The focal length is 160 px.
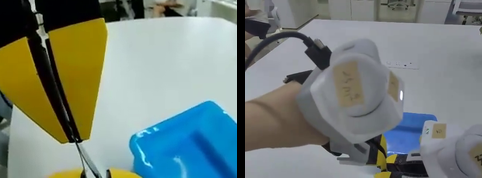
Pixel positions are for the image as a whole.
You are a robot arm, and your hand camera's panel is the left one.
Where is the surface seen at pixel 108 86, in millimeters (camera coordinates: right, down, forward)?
(-18, -4, 298)

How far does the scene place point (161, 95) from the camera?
0.905 ft

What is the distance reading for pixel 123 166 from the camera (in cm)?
17.5

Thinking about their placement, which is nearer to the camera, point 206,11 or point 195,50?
point 195,50

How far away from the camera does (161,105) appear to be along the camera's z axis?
257 millimetres

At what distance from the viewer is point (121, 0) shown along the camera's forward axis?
1829 mm

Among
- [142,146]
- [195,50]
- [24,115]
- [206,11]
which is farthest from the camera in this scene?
[206,11]

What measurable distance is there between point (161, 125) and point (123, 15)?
2.266 m

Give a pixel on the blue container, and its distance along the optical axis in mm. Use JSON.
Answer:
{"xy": [209, 174], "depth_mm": 154}

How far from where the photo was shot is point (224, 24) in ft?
2.446

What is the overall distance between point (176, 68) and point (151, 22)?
15.46 inches

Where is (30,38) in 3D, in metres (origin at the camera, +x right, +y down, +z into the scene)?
(-0.031, -0.018, 0.051)

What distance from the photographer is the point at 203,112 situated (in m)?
0.181

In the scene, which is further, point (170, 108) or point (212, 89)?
point (212, 89)

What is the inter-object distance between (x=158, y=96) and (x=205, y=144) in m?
0.115

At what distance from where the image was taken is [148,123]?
22.8cm

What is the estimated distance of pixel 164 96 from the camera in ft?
0.900

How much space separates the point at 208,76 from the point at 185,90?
0.292 feet
